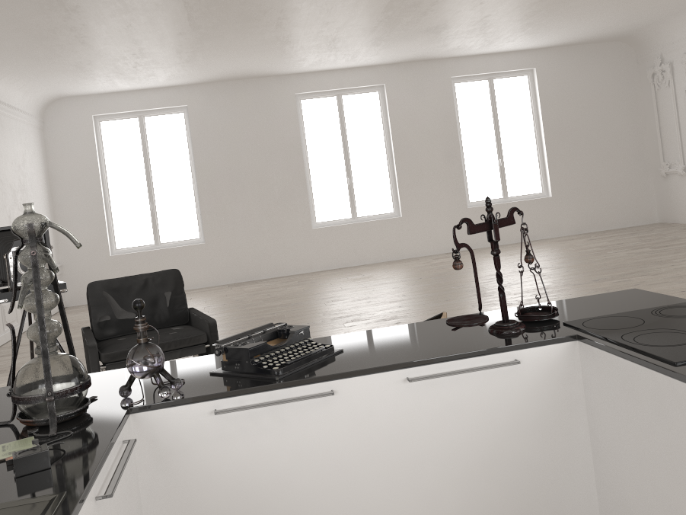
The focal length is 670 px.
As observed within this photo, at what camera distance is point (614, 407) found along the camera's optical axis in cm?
212

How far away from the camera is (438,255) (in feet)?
43.0

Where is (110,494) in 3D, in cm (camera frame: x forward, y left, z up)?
(157, 53, -54)

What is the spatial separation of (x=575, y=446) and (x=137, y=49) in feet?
28.1

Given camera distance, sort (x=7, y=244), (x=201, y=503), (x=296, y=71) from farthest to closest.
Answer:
(x=296, y=71) → (x=7, y=244) → (x=201, y=503)

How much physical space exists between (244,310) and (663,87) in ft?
30.9

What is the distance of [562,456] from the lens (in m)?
2.31

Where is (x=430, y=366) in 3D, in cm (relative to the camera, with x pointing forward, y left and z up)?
(222, -28, -35)

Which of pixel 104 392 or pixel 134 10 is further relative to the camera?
pixel 134 10

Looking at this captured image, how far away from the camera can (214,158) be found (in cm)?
1256

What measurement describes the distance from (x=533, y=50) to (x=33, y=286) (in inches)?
515

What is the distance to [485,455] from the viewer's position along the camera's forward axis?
2.27 m

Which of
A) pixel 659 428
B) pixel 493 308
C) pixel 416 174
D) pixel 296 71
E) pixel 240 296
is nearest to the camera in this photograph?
pixel 659 428

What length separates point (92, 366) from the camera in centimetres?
496

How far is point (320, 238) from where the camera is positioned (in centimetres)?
1299

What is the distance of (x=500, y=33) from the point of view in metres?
11.3

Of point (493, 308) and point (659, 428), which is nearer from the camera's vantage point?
point (659, 428)

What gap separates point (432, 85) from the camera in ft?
43.0

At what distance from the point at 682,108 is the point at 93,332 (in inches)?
456

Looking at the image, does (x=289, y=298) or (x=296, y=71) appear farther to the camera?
(x=296, y=71)

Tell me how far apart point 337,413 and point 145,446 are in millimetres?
597

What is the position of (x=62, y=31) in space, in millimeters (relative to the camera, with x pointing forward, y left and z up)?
(7888, 3405, 2734)

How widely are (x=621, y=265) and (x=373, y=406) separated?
7887 mm
